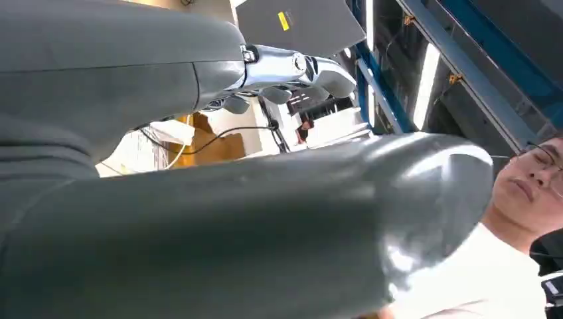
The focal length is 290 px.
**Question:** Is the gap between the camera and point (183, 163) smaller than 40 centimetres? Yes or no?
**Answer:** No

